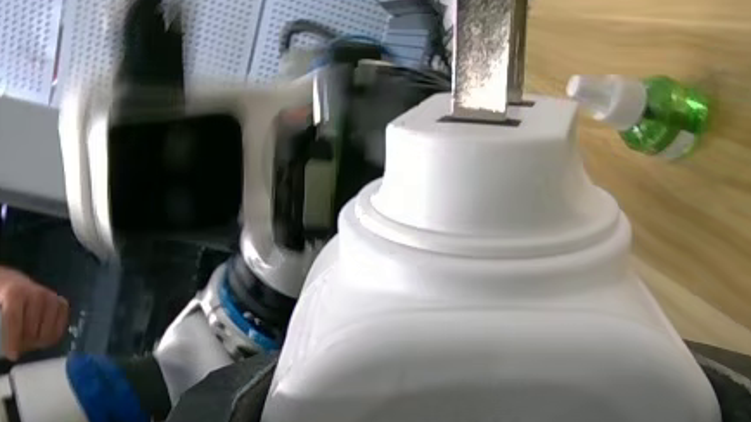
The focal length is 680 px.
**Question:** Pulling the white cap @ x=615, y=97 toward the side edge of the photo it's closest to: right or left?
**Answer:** right

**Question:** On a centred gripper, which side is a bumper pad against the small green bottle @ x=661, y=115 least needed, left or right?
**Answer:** left

